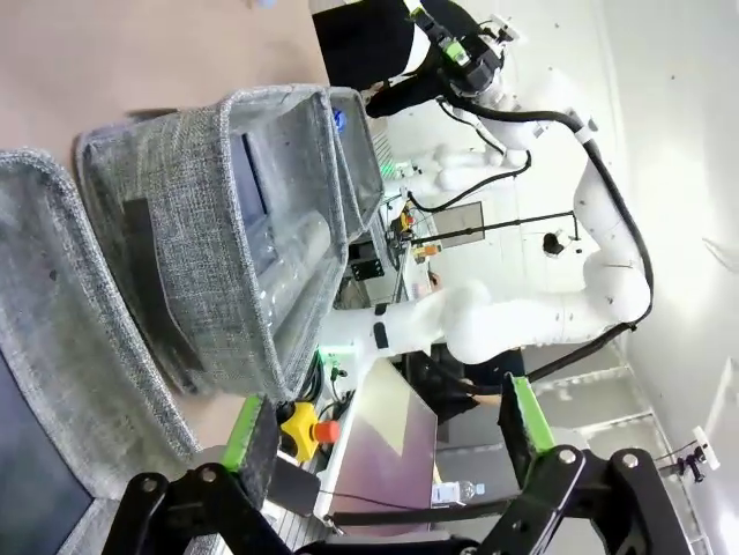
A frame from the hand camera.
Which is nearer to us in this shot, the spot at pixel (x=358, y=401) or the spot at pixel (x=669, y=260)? That would be the spot at pixel (x=358, y=401).
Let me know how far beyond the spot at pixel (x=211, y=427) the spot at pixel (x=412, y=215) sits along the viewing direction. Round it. Depth difference is 203 centimeters.
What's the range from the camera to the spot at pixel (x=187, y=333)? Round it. It's about 26 centimeters away.
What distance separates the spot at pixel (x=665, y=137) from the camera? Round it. Estimated at 220 centimeters.
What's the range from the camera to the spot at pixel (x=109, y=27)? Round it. About 25 centimeters from the camera.
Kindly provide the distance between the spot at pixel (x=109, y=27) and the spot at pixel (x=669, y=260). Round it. It comes to 339 centimeters.
